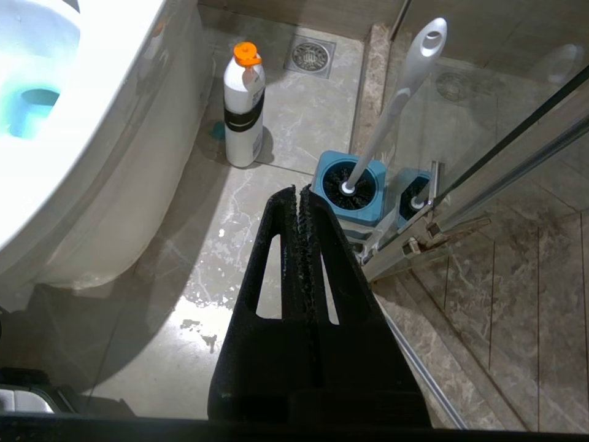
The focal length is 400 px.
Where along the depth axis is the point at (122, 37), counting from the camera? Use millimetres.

Roughly 335 millimetres.

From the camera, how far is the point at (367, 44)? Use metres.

Maybe 0.830 metres.

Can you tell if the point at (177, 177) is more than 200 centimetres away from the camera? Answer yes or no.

no

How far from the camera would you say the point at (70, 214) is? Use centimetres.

33.6 centimetres from the camera.

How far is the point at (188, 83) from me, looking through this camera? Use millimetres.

I'd estimate 632 millimetres.

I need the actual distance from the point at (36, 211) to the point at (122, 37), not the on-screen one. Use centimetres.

Best guess: 17.0 centimetres.

